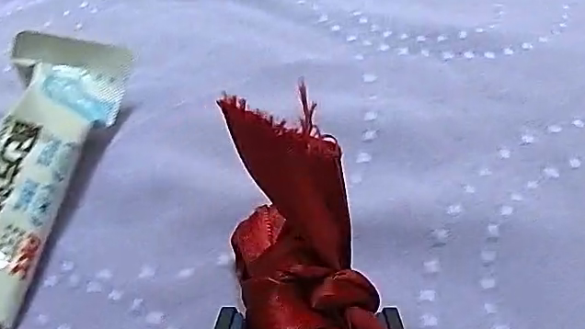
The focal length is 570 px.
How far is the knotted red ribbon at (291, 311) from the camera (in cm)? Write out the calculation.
True span: about 2.8 cm
Opposite edges: (244, 315), (379, 306)
Span in pixels = sqrt((379 - 244)^2 + (315 - 306)^2) = 135 px
Distance = focal length * true span / span in pixels = 570 * 2.8 / 135 = 11.8 cm
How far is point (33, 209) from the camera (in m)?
0.144
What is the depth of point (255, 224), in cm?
13.0
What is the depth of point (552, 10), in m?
0.199
